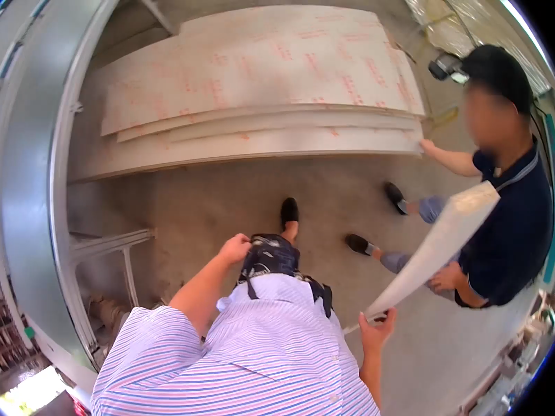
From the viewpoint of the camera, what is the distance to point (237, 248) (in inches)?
22.90

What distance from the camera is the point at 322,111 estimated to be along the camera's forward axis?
0.83 m

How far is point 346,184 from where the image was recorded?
1171mm

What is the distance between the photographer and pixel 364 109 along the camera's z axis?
2.737 ft

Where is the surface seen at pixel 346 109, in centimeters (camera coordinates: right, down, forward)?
(31.2, -42.9, 83.0)

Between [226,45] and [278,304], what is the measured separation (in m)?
1.09

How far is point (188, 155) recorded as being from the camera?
0.94 m

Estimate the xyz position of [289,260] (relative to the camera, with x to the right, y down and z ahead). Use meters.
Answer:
(0.039, 0.166, 0.668)

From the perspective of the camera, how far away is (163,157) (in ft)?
3.09

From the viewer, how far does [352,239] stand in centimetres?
128.2

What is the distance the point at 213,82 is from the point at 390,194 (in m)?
1.20

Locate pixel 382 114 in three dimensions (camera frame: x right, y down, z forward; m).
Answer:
(0.501, -0.431, 0.840)

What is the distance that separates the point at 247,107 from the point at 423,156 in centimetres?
96.0

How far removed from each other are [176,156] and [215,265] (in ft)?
2.24

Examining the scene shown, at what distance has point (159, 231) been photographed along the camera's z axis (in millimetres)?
1316

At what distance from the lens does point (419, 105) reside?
831 mm

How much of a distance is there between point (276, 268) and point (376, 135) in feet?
2.49

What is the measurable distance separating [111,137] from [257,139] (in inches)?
33.01
